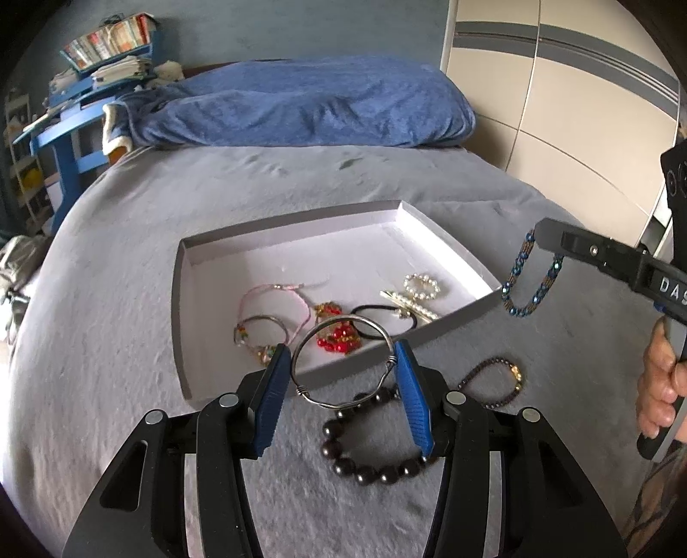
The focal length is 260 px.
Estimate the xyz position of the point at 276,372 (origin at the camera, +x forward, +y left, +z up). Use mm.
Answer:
(96, 26, -34)

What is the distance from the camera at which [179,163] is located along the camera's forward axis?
543 millimetres

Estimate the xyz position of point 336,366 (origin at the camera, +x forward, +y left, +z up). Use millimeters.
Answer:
(167, 5, -54)

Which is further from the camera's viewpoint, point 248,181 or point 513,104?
point 513,104

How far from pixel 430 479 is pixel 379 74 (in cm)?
117.8

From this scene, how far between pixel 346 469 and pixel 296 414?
0.05m

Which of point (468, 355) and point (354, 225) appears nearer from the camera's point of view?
point (468, 355)

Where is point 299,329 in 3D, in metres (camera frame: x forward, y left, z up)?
(0.209, 0.035, -0.036)

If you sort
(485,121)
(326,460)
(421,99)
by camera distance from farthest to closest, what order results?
(485,121), (421,99), (326,460)

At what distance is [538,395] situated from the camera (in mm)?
180

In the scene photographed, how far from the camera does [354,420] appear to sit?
166 millimetres

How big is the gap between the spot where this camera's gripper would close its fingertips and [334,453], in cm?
7.3

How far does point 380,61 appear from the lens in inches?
33.58

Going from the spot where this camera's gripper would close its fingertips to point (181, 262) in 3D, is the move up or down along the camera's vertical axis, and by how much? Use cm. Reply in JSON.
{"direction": "up", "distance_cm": 5.6}

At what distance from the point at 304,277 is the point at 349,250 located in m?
0.07

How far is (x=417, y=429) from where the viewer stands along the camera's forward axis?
0.08m

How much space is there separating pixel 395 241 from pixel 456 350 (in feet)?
0.54

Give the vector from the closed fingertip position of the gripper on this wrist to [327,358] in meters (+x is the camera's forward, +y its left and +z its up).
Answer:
(0.071, 0.012, -0.024)

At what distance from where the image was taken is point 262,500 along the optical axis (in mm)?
117

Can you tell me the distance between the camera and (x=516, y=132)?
108.8cm

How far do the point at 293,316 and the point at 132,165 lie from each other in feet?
2.17

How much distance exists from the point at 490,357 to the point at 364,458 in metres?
0.15

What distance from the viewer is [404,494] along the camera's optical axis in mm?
127

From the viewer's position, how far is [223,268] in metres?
0.27

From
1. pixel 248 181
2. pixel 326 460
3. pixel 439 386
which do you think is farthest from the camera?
pixel 248 181

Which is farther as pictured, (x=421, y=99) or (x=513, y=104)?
(x=513, y=104)

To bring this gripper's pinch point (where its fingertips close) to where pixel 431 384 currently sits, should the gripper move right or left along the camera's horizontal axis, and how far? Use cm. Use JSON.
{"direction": "right", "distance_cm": 3.1}
